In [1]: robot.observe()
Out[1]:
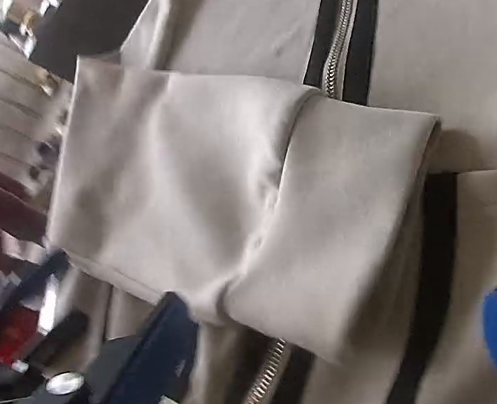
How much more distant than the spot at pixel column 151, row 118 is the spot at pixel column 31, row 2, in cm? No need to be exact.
113
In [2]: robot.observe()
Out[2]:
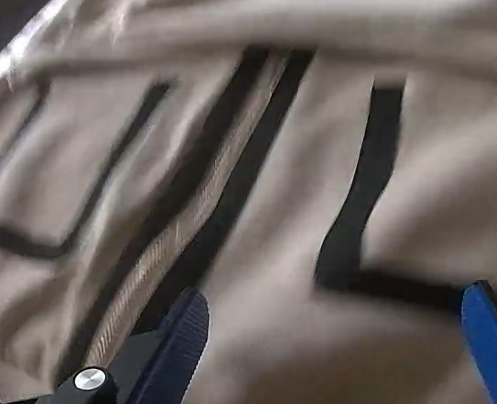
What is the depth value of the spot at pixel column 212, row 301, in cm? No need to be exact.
16
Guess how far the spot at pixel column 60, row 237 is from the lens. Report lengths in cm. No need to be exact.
20
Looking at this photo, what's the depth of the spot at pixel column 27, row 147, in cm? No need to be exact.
25
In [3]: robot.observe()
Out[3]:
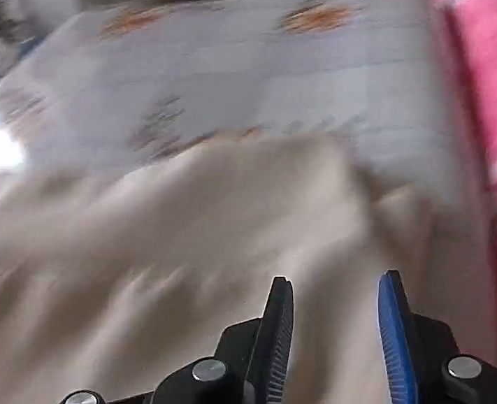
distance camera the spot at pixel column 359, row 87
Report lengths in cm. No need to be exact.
34
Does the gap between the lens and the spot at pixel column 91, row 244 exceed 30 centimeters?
no
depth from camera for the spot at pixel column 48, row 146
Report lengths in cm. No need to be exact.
38
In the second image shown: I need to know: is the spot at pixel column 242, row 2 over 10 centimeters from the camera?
yes
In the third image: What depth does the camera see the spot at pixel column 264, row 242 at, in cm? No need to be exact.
21
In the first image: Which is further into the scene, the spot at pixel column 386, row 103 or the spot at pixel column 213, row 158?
spot at pixel column 213, row 158
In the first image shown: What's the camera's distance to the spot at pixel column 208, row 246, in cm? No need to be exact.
24
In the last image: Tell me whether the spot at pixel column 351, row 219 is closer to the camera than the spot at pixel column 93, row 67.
yes
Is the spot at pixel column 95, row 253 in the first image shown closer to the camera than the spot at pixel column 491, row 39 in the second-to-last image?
no
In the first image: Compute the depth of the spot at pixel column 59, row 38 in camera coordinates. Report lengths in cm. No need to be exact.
138
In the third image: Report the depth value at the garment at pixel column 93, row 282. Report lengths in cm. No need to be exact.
20
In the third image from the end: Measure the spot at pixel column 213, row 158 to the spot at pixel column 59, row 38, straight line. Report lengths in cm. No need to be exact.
142
